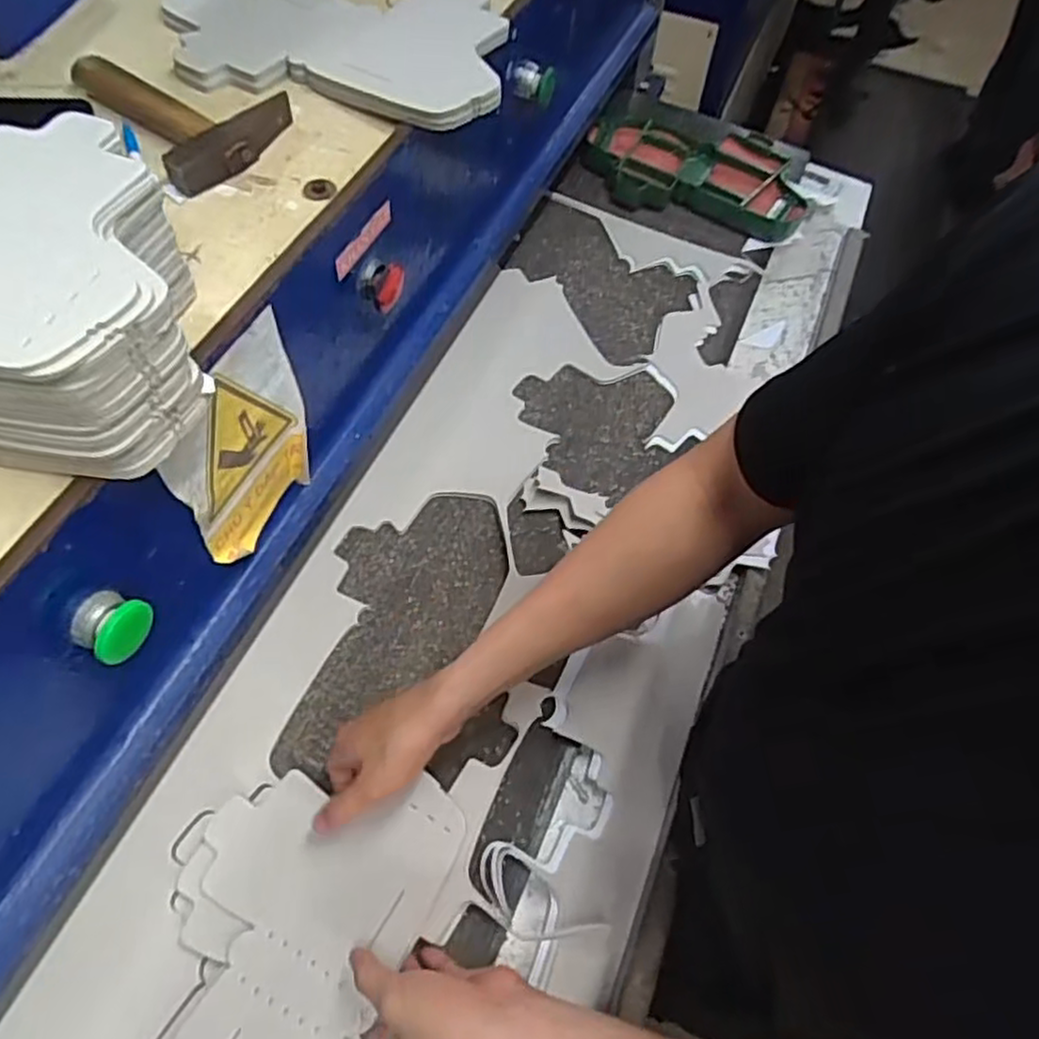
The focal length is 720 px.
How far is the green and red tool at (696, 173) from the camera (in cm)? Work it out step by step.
Opposite edges: (586, 144), (807, 201)
Actual size across the line of sight: about 32.4 cm
Size in pixels = sqrt((807 - 586)^2 + (201 - 144)^2) = 228 px
Depth = focal length * actual size / size in pixels = 720 * 32.4 / 228 = 102.3 cm
